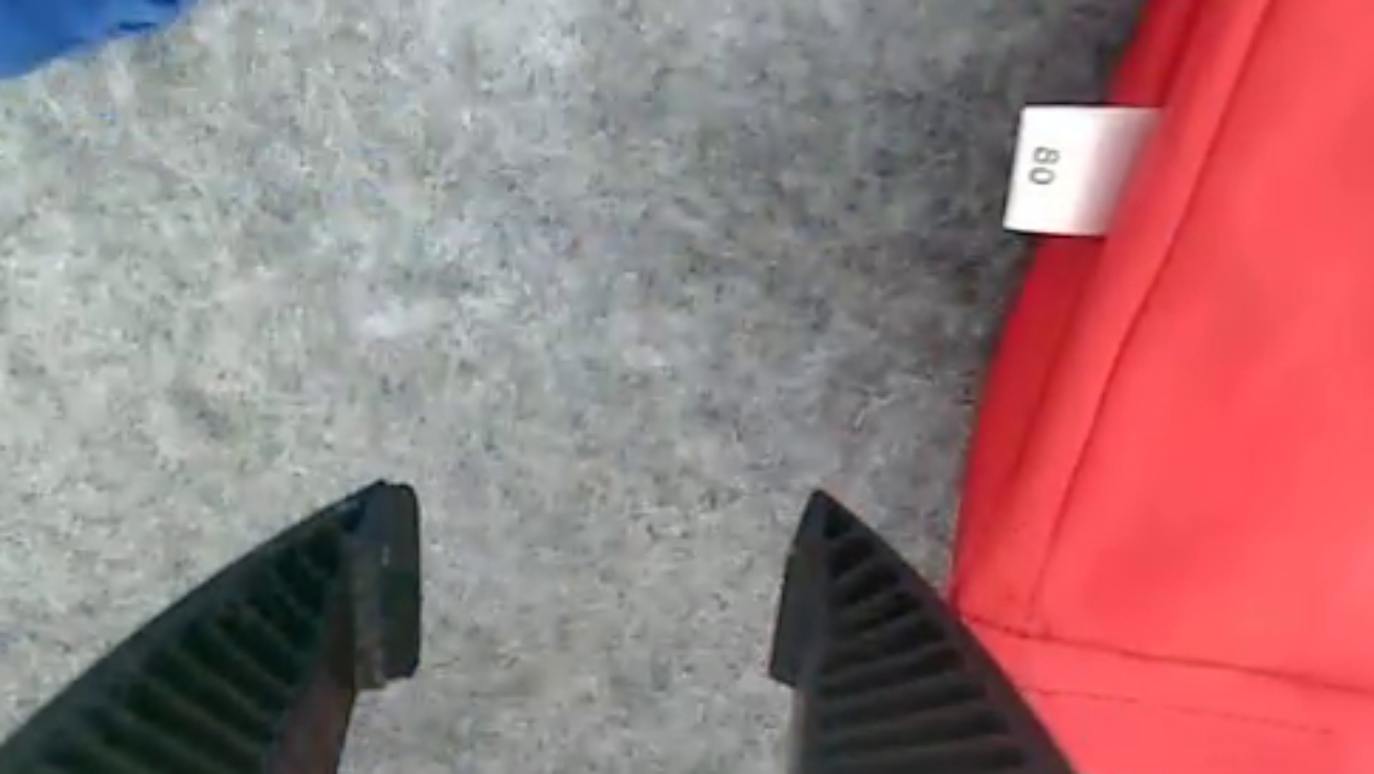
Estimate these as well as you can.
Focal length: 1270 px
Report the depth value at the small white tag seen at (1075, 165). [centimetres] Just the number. 15
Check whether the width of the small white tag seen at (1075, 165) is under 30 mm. Yes.
